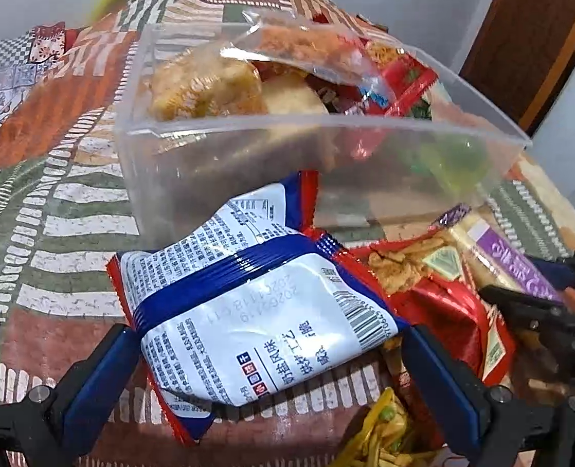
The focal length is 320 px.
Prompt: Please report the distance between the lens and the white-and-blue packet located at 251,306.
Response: Approximately 100 millimetres

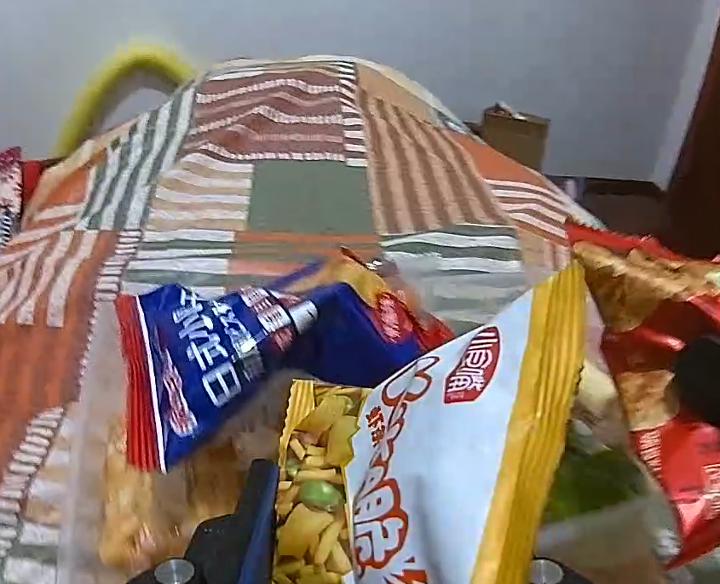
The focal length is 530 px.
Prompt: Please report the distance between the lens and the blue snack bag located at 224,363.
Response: Approximately 138 millimetres

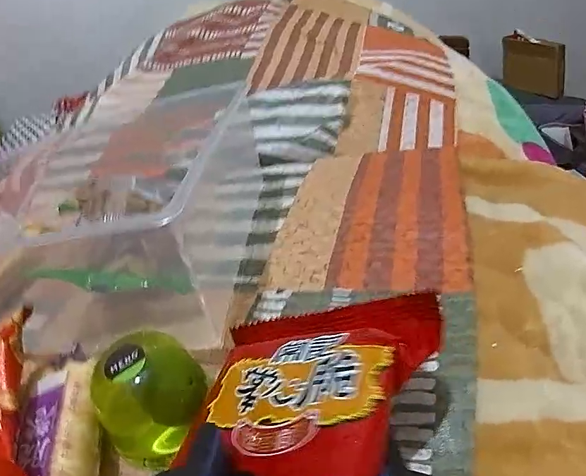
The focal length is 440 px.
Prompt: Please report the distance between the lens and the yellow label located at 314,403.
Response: Approximately 110 millimetres

